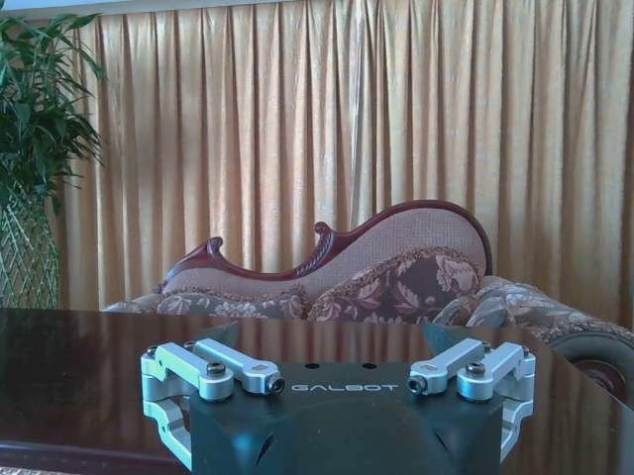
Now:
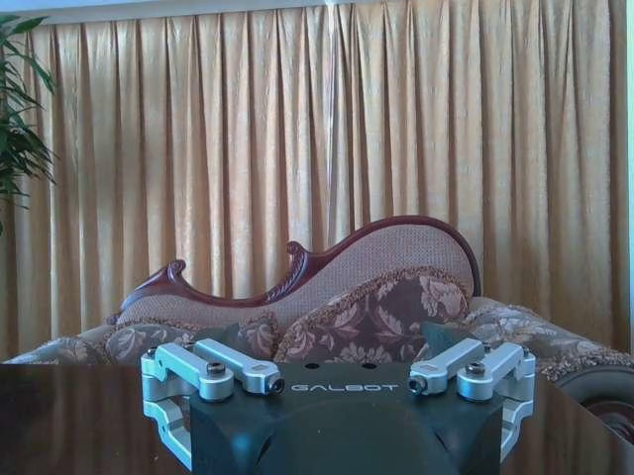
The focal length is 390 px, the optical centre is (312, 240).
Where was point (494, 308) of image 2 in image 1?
[503, 285]
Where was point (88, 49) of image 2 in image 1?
[130, 40]
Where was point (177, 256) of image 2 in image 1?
[212, 234]
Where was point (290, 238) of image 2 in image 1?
[317, 219]
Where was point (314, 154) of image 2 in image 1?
[340, 140]
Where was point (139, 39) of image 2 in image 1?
[176, 29]
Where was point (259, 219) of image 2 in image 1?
[287, 200]
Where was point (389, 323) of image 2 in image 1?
[407, 296]
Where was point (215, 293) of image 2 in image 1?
[247, 268]
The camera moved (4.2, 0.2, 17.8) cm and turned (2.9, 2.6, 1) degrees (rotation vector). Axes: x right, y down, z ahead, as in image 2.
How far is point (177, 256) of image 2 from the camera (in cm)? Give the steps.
Match in image 1: (212, 234)
Lens distortion: small
Without the rotation = (212, 234) rotated by (-2.9, -2.6, -1) degrees = (193, 256)
Shift in x = 193 - 177 = 16 px
Pixels from centre = 193 - 312 = -119 px
Depth = (focal length * move right - pixels from centre * move ahead) / shift = (390 * 4.2 - (-119) * 17.8) / 16 = (1638 - (-2118.2)) / 16 = 3756.2 / 16 = 234.8 cm
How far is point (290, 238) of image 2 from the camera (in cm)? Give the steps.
Match in image 1: (317, 219)
Lens distortion: small
Without the rotation = (317, 219) rotated by (-2.9, -2.6, -1) degrees = (299, 239)
Shift in x = 299 - 290 = 9 px, too small to triangulate
Estimated depth ≈ 228.3 cm
